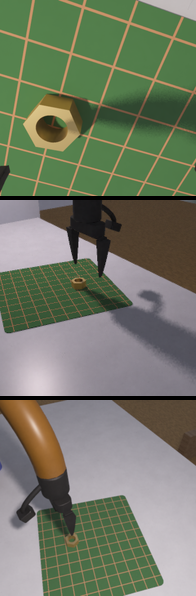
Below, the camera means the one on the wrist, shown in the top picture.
**Is it the case that the nut near (50, 133) is closer to the camera than point (30, 6)?
Options: Yes | No**
No

**Quick one: depth of point (164, 41)?
Options: 26.6 cm | 15.8 cm**
15.8 cm

**Is it point (37, 164) or point (85, 72) that's closer to the camera?
Options: point (37, 164) | point (85, 72)**
point (85, 72)

**By how much does the camera's distance to point (113, 181) exceed its distance to point (128, 97)?
Options: 3.8 cm | 7.3 cm | 2.0 cm**
3.8 cm

**Estimate the distance from the camera to point (4, 64).
Options: 28.1 cm | 17.0 cm**
17.0 cm

**What is the true 3D distance from point (164, 41) to point (4, 64)?
Options: 20.1 cm | 12.2 cm**
12.2 cm

**Judging from the image, how far is point (85, 72) from the nut near (50, 133)?
Options: 13.2 cm | 6.0 cm | 19.6 cm | 8.9 cm**
6.0 cm

